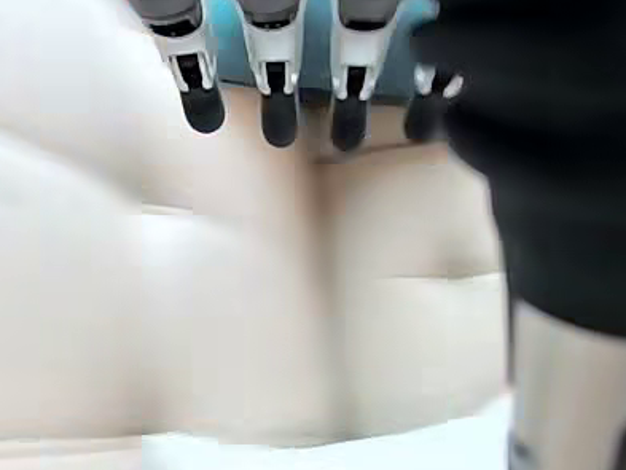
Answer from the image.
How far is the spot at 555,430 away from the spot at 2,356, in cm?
27.7 cm
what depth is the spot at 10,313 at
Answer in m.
0.277 m
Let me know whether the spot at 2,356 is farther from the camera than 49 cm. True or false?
False
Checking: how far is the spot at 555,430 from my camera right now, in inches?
2.6 in
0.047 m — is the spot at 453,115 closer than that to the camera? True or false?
False
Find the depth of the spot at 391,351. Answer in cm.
57.4 cm
